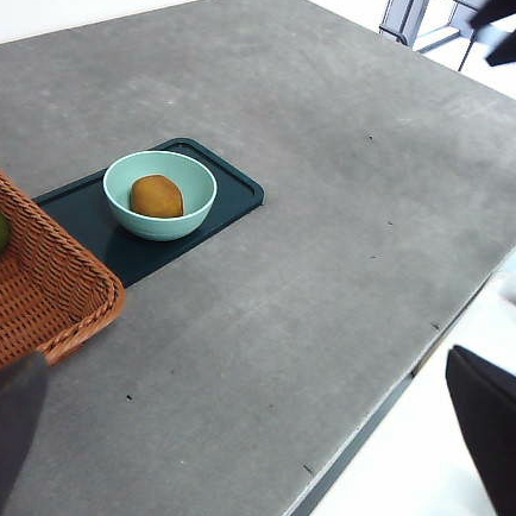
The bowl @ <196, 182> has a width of 11.5 cm.
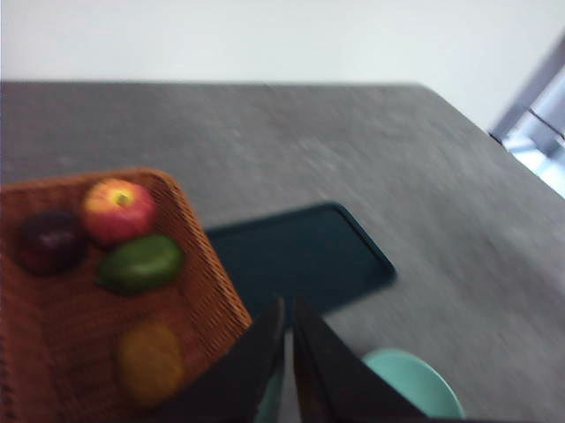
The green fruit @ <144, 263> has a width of 5.1 cm.
